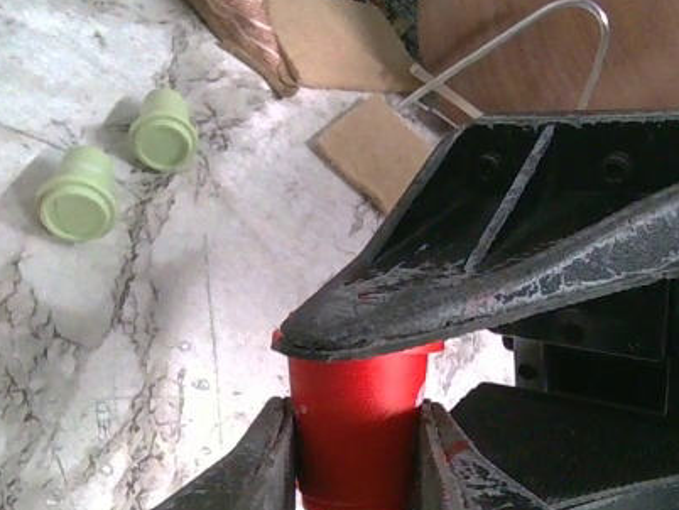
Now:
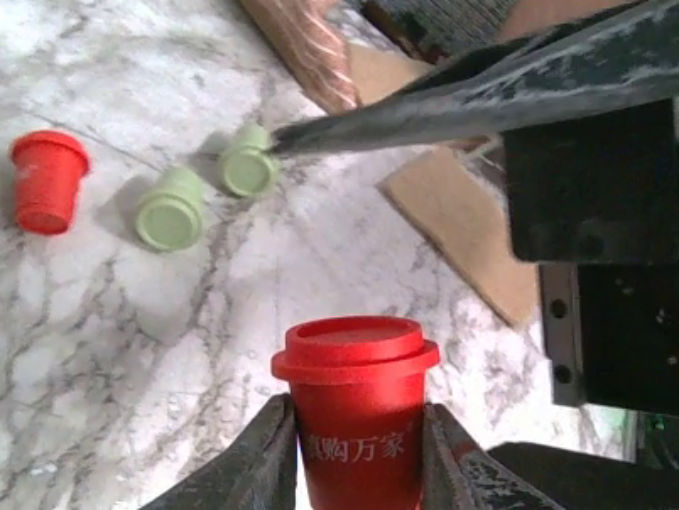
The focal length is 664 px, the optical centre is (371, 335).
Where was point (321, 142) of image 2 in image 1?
moved
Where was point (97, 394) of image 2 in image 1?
[15, 412]
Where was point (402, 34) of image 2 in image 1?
out of view
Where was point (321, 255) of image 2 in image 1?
[252, 228]
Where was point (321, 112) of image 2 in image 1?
[241, 65]
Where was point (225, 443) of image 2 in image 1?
[163, 447]
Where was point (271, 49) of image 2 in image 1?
out of view
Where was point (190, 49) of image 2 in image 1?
[86, 3]
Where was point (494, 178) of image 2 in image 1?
[431, 123]
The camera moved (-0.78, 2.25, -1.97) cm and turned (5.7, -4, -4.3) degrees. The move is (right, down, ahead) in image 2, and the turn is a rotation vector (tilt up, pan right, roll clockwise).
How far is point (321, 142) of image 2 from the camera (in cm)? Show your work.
Same point in image 1: it moved, so can't triangulate
Depth ≈ 14.2 cm
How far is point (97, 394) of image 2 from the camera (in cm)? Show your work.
Same point in image 1: (15, 412)
Lens distortion: small
With the camera's turn undone = (15, 412) rotated by (-5.7, 4, 4.3) degrees = (61, 451)
Shift in y = 451 − 394 = 57 px
Pixels from centre = 451 − 335 = 116 px
Depth = (focal length × move down − pixels from centre × move ahead) ÷ shift = (664 × 2.25 − 116 × (-1.97)) ÷ 57 = (1494 − (-228.52)) ÷ 57 = 1722.52 ÷ 57 = 30.2 cm
